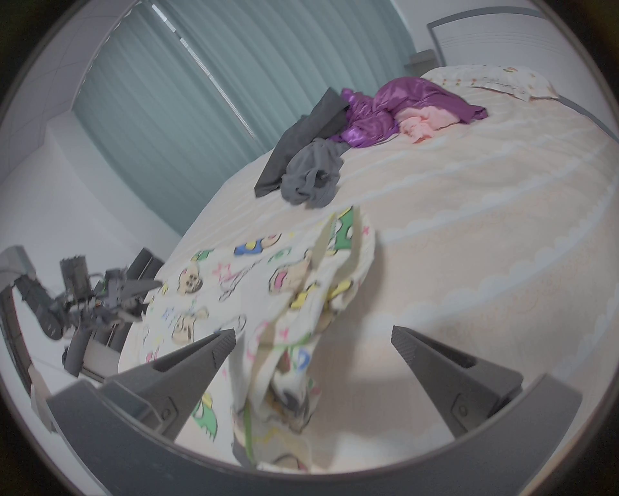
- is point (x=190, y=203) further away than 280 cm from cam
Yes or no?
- no
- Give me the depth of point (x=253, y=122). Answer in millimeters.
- ~1171 mm
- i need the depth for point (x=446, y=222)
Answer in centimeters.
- ~12.3 cm
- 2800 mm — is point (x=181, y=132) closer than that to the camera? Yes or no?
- yes
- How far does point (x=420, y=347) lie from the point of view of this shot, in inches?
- ~2.3 in
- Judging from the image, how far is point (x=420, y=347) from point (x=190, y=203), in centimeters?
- ~230.4 cm
